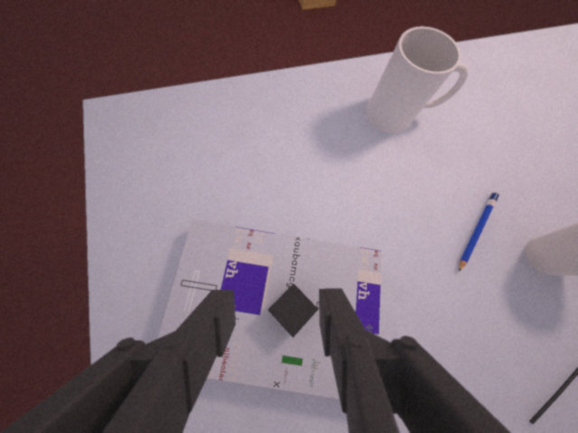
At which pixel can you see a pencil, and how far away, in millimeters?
(478,230), 337 millimeters

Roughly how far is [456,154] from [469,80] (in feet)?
0.540

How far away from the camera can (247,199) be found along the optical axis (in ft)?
1.117

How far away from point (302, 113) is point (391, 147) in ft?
0.500

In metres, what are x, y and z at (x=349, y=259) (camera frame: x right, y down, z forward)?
(0.075, 0.052, 0.296)

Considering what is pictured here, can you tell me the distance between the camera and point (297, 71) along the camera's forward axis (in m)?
0.417

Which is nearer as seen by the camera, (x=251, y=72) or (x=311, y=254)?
(x=311, y=254)

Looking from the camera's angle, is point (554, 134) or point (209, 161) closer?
point (209, 161)

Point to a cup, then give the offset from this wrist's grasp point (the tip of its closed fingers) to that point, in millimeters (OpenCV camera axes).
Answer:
(555, 252), offset (335, 1, 182)

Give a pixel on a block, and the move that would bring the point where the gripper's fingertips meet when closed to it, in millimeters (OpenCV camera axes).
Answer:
[293,309], offset (10, 53, 133)

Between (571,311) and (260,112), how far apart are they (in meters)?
0.515

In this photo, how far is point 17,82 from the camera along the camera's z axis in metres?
1.096

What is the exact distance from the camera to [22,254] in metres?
0.874

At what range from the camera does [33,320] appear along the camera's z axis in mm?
813

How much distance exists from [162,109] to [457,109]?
19.17 inches

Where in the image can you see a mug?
(414, 82)

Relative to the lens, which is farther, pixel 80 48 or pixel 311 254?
pixel 80 48

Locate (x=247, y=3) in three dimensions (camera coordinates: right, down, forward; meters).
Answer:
(-0.233, -1.185, 1.342)

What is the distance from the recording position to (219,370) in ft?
0.827

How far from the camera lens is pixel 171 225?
32.3cm

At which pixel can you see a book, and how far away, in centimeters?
[258, 287], 28.0 centimeters

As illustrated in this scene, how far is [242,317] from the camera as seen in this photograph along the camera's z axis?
26.9 cm
